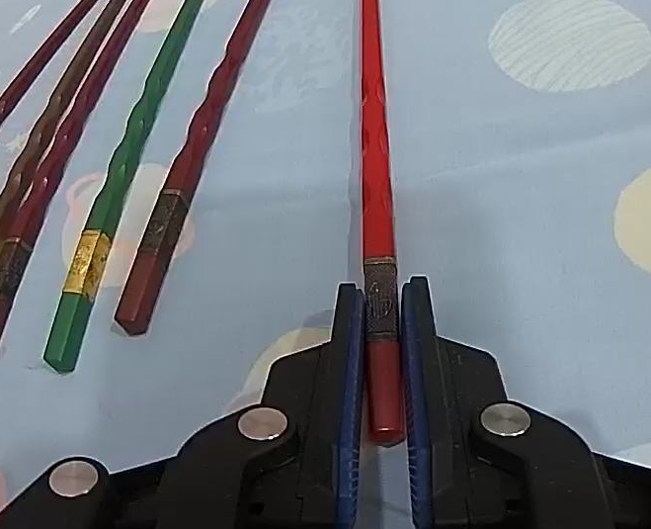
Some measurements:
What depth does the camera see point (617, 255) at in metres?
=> 0.123 meters
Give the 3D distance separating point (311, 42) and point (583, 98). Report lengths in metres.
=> 0.089 meters
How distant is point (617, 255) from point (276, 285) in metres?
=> 0.078 meters
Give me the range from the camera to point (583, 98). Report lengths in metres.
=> 0.147 meters
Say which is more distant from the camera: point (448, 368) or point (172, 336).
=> Point (172, 336)
